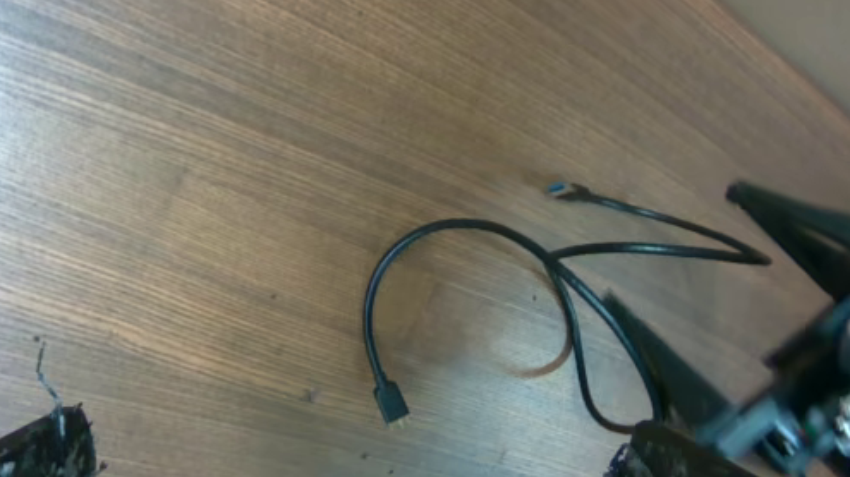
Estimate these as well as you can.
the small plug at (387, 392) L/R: right
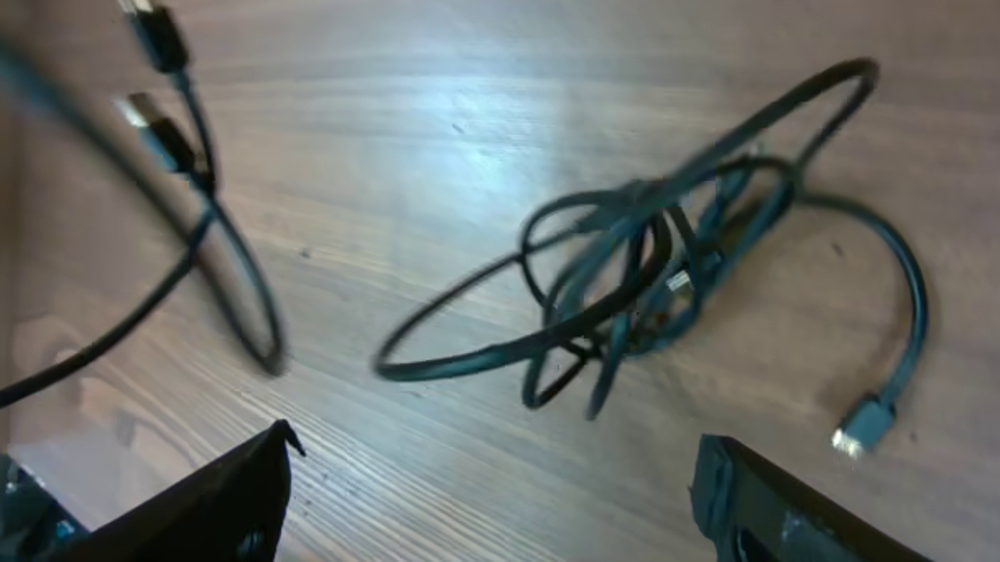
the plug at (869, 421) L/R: right
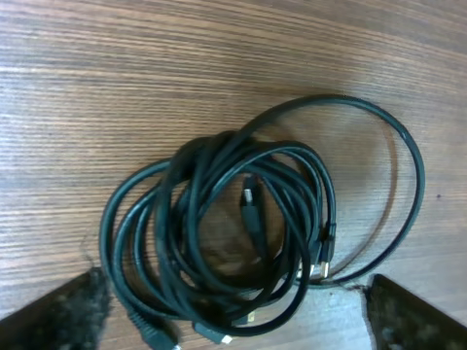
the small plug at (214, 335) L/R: left
